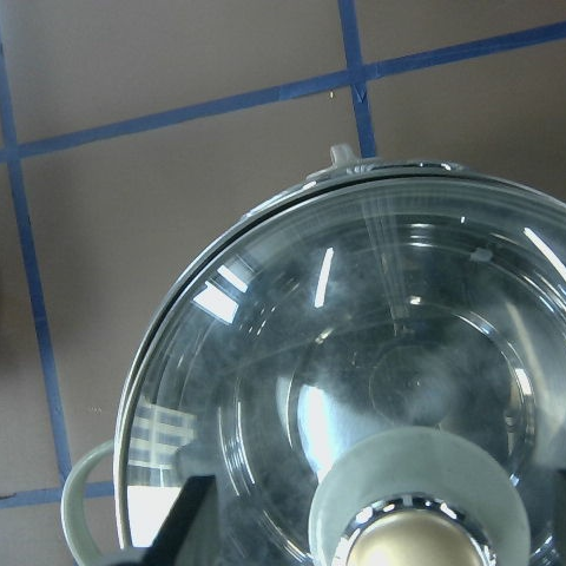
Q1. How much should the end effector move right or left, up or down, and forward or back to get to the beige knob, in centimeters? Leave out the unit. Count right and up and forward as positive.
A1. 1, 0, -2

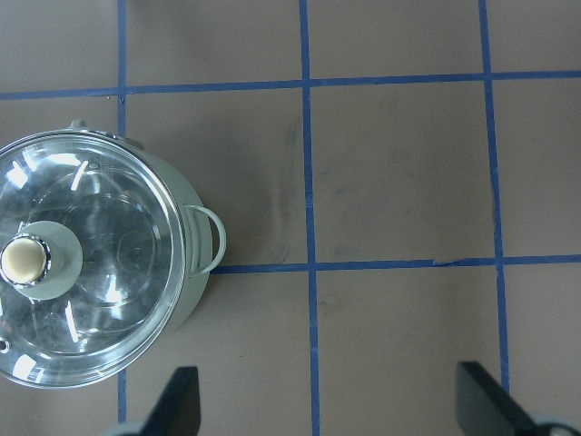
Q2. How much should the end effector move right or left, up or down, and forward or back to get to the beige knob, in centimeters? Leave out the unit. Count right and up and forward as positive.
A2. -23, 1, 18

